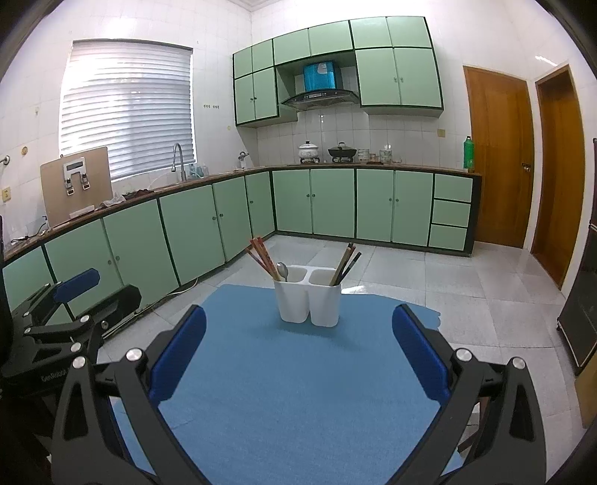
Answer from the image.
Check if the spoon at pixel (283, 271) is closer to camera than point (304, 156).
yes
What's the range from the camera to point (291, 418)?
~299 millimetres
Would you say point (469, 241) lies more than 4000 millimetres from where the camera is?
no
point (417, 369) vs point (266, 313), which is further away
point (266, 313)
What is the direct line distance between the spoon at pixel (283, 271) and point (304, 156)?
~2088 millimetres
